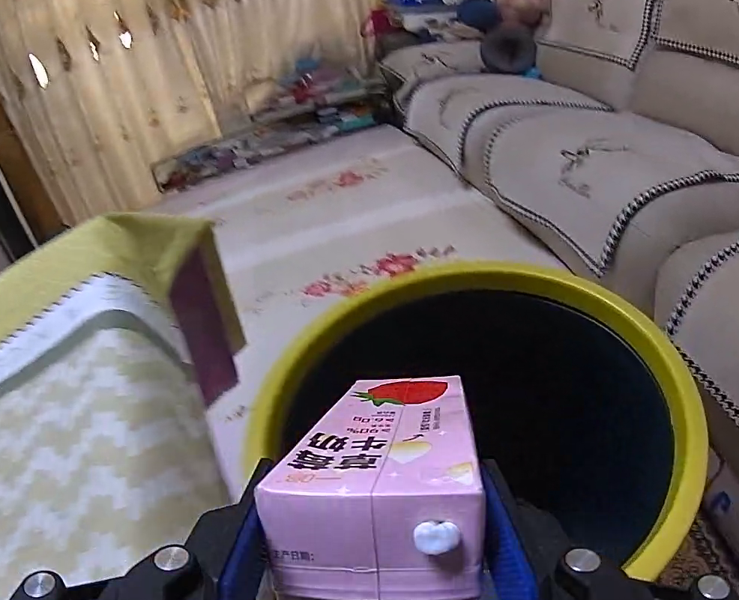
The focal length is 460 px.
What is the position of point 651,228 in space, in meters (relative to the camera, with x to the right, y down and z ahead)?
(0.500, -0.142, 0.709)

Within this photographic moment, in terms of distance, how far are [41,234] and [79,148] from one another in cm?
55.5

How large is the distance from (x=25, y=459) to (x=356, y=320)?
0.215 metres

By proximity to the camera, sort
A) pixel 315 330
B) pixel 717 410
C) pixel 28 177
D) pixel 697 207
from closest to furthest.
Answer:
pixel 315 330 < pixel 717 410 < pixel 697 207 < pixel 28 177

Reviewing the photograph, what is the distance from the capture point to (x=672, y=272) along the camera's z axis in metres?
0.655

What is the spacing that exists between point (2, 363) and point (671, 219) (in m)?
0.938

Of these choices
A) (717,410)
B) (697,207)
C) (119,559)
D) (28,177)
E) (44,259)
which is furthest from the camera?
(28,177)

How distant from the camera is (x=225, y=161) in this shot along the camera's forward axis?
2.313m

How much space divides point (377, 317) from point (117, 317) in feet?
0.554

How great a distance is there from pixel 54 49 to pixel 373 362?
2.870 metres

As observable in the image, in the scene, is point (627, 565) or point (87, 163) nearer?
point (627, 565)

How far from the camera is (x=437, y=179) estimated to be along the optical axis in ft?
5.339

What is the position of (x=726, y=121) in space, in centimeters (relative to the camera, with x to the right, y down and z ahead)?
(93.2, -51.3, 88.5)

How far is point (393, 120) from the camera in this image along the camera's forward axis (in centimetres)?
228.6

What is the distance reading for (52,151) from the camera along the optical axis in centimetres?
221.0

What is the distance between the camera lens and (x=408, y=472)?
94 mm

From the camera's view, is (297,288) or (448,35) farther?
(448,35)

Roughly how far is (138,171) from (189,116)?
45.0 centimetres

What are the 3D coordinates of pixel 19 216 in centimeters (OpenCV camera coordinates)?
(-183.9, -50.7, 190.4)

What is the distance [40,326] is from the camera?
279mm

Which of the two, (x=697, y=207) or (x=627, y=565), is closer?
(x=627, y=565)

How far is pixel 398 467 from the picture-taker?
9.8 centimetres

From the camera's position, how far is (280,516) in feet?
0.286
